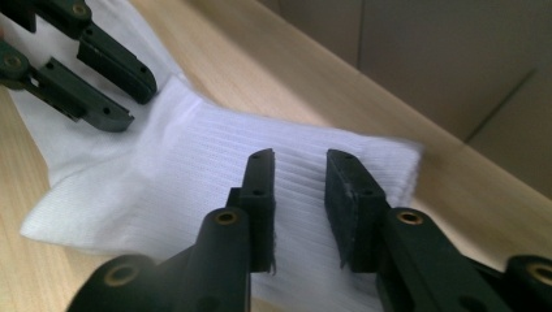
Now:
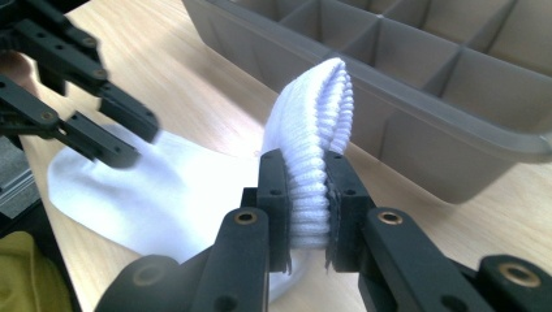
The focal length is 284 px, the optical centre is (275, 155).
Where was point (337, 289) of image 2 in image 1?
out of view
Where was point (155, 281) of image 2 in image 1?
on the gripper
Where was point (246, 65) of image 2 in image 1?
out of view
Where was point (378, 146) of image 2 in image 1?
[472, 120]
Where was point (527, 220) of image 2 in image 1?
out of view
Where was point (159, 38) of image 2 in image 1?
out of view
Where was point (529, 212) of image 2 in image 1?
out of view
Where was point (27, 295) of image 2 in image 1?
out of view
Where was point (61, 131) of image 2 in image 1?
moved
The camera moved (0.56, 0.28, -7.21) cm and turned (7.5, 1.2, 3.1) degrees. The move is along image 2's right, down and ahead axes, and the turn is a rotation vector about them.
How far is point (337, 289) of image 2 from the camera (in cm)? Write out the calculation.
Same point in image 1: out of view, so can't triangulate
Depth ≈ 15.7 cm
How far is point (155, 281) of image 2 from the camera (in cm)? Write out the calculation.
Same point in image 1: it moves with the camera, so can't triangulate
Depth ≈ 5.3 cm
